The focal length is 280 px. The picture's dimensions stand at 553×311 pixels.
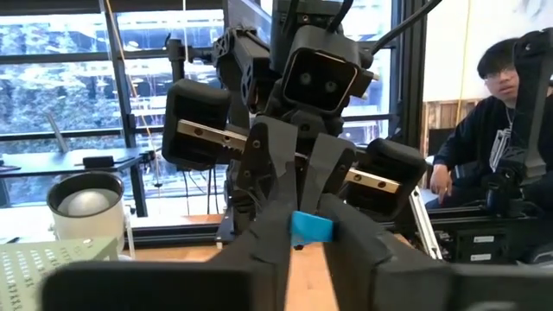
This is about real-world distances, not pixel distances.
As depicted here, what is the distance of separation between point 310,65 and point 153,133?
3.214 meters

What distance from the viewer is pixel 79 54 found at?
2872 millimetres

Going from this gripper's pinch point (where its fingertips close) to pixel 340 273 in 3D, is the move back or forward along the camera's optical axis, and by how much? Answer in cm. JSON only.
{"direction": "back", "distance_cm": 2.9}

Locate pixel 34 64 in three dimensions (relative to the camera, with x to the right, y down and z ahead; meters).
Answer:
(-2.518, -0.967, 2.846)

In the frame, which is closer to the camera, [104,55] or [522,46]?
[522,46]

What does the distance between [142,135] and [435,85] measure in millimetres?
3089

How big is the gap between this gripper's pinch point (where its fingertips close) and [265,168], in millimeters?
84

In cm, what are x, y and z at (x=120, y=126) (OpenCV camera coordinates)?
(-173.4, -34.8, 304.0)

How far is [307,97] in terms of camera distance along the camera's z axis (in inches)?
8.17

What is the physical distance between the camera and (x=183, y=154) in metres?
0.207

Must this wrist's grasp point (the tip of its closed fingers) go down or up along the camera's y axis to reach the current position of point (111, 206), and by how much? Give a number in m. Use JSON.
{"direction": "down", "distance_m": 0.060}

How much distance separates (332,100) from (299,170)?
58 millimetres

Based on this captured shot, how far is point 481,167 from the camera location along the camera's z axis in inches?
51.88

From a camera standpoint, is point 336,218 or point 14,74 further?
point 14,74

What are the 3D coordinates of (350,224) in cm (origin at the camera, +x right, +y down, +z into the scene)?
(2.0, 1.8, 7.8)

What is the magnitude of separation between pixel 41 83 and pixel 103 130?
0.751 meters

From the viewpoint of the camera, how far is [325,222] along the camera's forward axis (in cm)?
8.8

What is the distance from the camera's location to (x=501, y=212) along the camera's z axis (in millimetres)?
631

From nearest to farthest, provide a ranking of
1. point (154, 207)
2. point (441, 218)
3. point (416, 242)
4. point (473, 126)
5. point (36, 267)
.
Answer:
1. point (36, 267)
2. point (416, 242)
3. point (441, 218)
4. point (473, 126)
5. point (154, 207)

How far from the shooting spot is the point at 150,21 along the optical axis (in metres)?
2.867

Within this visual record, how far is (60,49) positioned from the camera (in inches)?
111.98

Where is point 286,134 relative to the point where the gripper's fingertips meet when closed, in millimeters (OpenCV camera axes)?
(-5, -34, 70)

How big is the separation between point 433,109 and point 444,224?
2.498 metres

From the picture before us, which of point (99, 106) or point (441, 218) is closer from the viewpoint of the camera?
point (441, 218)

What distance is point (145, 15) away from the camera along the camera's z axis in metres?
2.848

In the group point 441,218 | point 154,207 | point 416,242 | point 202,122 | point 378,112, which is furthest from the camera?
point 378,112

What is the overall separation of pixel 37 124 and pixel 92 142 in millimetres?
575
